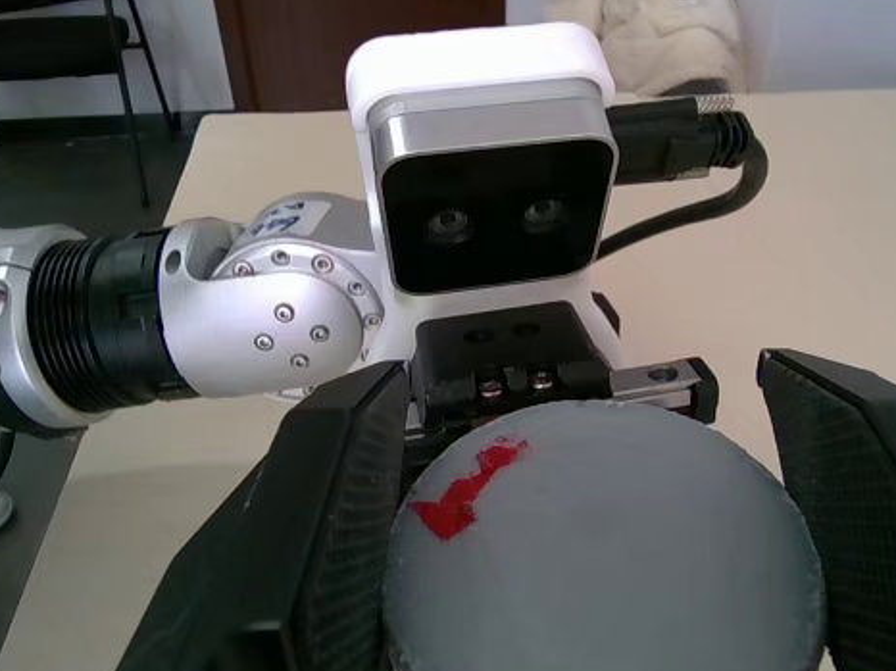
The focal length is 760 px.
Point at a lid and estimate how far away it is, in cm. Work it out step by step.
Pixel: (598, 568)
Opposite edges: (385, 589), (823, 589)
Size in the image = 823 - 385 = 438 px
True size ≈ 4.5 cm
Distance = focal length * true size / size in the image = 760 * 4.5 / 438 = 7.8 cm
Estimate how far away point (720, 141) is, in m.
0.167
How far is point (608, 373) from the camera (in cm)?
15.7
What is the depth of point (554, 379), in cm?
15.5
